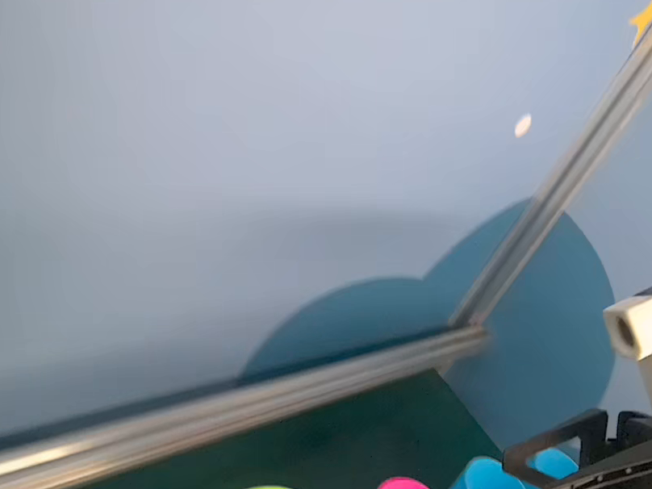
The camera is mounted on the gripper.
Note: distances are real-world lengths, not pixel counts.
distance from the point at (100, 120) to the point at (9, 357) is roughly 0.184 meters
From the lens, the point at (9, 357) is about 0.440 meters away.
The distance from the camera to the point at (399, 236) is 0.636 meters.
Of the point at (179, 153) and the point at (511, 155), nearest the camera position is the point at (179, 153).
